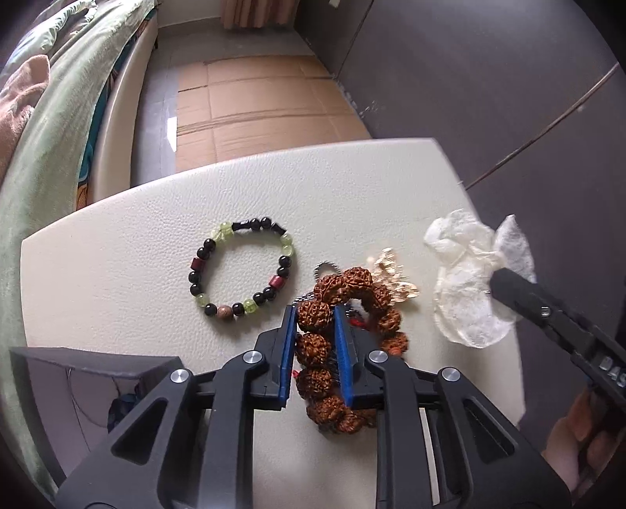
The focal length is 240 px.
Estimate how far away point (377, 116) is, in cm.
76.4
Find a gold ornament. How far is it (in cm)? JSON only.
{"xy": [395, 274], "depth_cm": 16.9}
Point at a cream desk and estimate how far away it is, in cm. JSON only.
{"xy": [117, 274], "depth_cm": 11.9}
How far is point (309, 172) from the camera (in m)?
0.176
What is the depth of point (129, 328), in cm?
11.3
